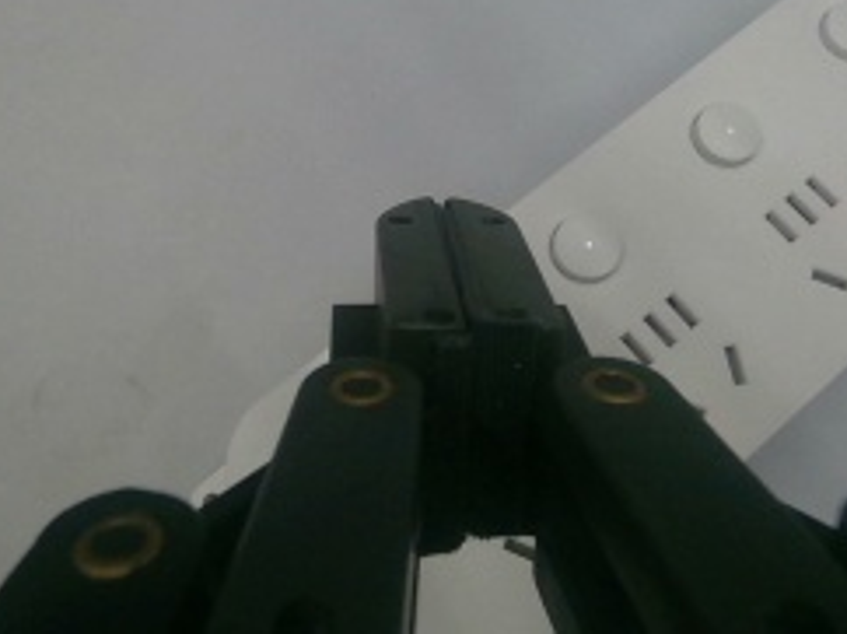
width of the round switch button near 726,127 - 14 mm
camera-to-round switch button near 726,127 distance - 168 mm
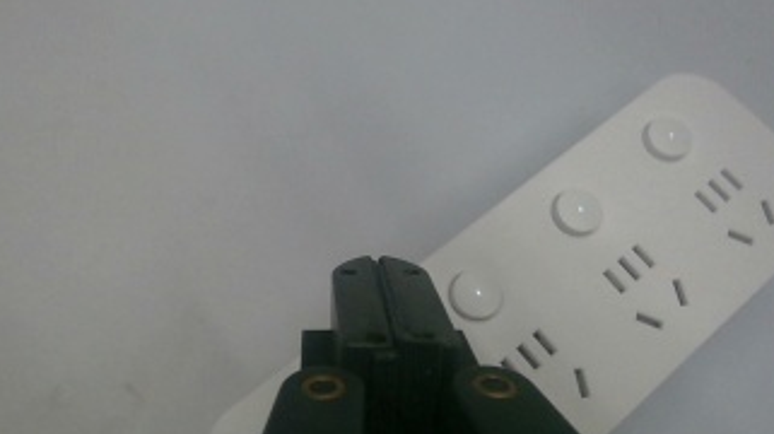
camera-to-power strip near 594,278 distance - 152 mm
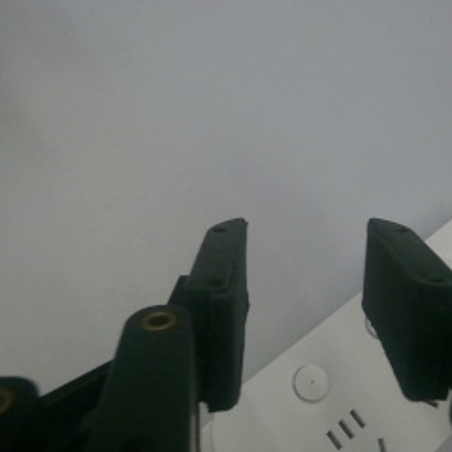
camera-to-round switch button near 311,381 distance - 170 mm
